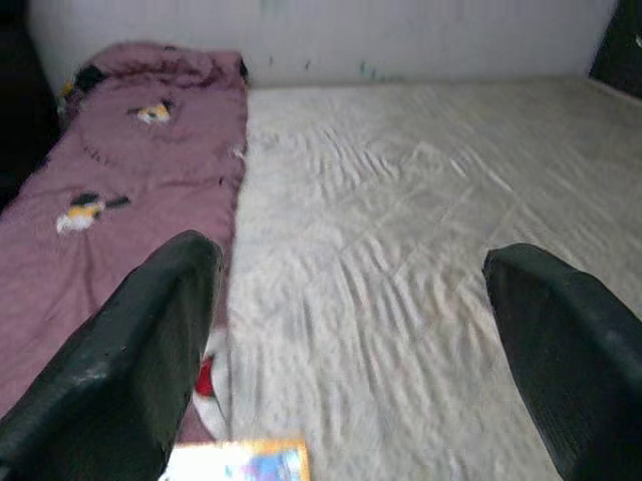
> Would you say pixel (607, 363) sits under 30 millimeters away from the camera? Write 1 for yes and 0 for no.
0
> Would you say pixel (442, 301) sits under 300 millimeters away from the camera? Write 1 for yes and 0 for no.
0
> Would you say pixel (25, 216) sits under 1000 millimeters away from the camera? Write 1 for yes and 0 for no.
1
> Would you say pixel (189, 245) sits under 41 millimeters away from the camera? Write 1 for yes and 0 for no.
0
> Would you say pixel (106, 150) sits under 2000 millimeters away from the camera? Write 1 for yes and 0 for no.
1
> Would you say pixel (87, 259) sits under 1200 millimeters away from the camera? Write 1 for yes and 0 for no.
1
